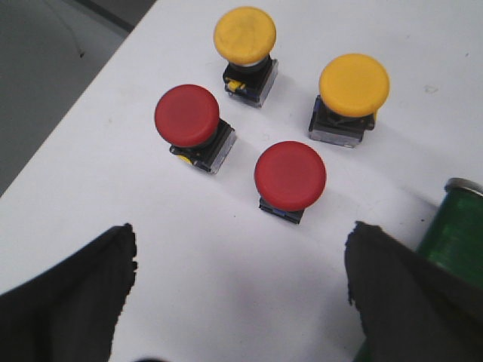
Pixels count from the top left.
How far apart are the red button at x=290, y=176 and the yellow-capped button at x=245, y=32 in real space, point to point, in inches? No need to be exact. ~4 inches.
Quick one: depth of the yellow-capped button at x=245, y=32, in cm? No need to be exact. ~22 centimeters.
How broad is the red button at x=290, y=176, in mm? ~38 millimeters.
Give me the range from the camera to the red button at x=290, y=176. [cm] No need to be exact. ~20 centimeters.
